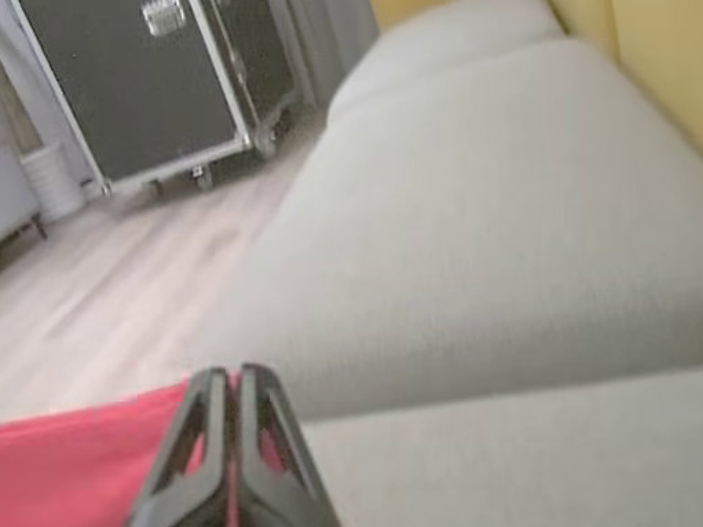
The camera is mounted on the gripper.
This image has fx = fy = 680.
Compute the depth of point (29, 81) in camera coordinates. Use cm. Around 369.8 cm
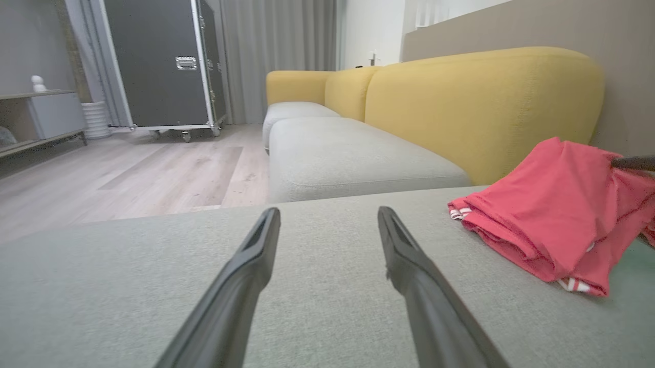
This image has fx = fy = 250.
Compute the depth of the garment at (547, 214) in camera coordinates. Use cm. Around 27.7 cm
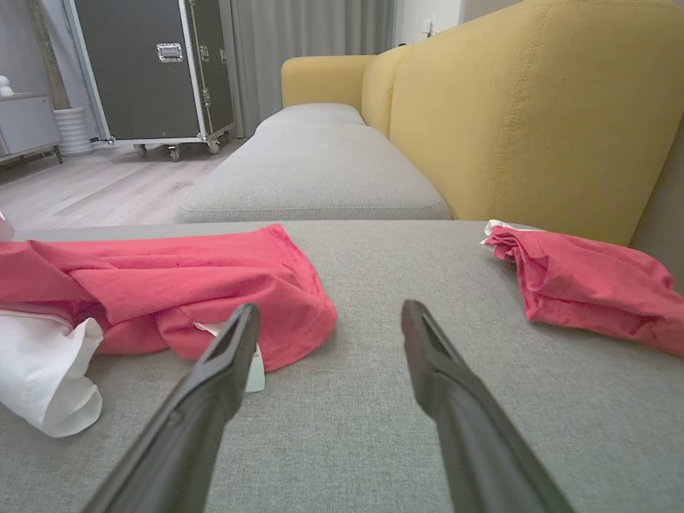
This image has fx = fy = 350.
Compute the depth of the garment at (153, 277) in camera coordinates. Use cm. Around 23.1 cm
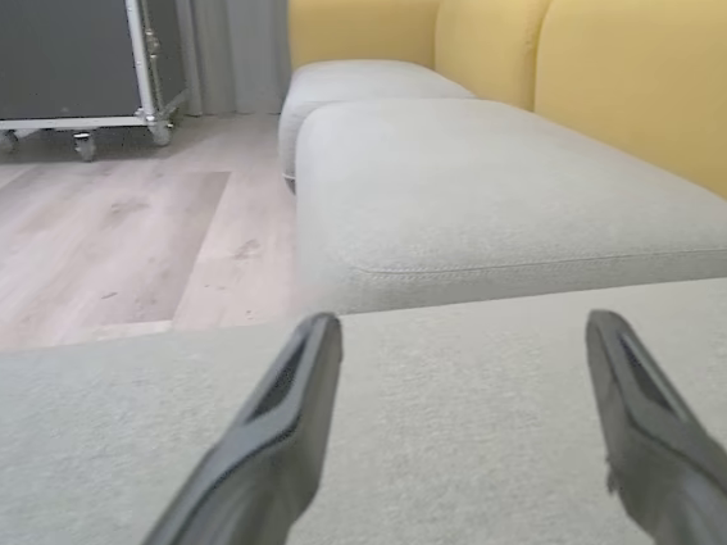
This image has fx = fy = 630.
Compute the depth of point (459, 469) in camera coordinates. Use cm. Around 26.1 cm
